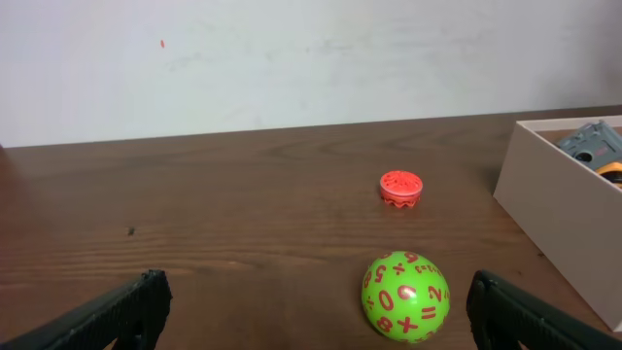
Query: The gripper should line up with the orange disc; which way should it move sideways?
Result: Right.
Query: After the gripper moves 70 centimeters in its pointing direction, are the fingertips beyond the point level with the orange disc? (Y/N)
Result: Y.
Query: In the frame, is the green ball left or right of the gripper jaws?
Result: Right.
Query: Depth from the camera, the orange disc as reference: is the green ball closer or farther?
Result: Closer.
